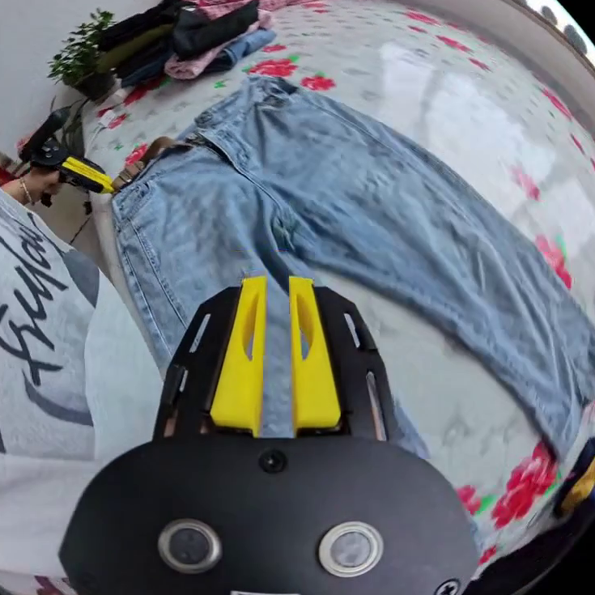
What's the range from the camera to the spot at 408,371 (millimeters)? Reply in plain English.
It's about 219 millimetres away.
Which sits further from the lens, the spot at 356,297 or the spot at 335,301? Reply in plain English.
The spot at 356,297 is further away.
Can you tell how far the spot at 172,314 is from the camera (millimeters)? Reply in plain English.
The spot at 172,314 sits about 263 millimetres away.
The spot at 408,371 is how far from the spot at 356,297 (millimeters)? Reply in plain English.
That's roughly 96 millimetres.
